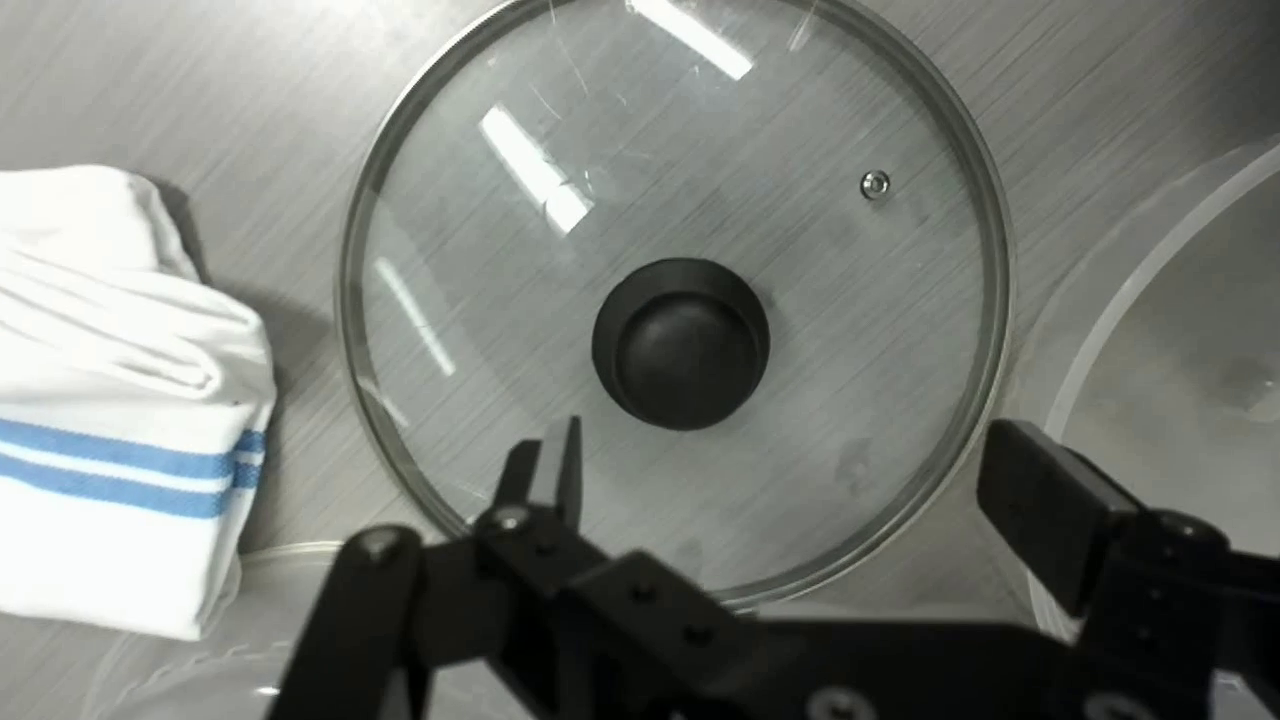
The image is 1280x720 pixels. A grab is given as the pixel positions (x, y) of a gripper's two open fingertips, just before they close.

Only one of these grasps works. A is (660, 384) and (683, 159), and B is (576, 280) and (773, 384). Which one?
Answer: B

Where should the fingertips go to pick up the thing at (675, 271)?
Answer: [[561, 351], [796, 306]]

